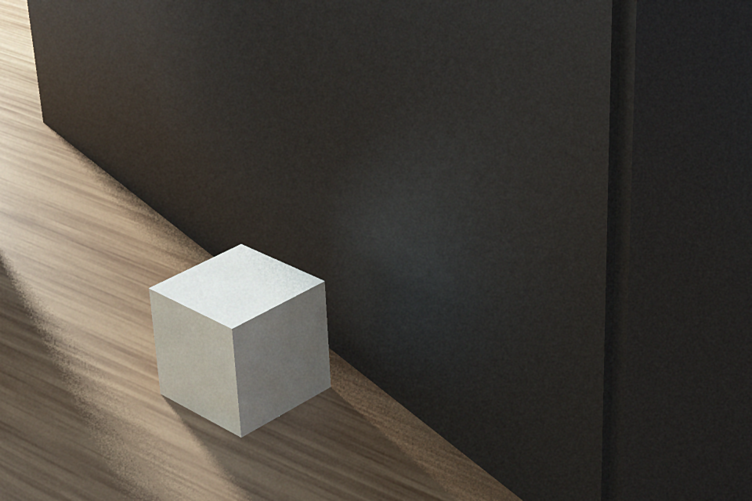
width of the block at (241, 338)? Round it. Write numbers in words. seven centimetres
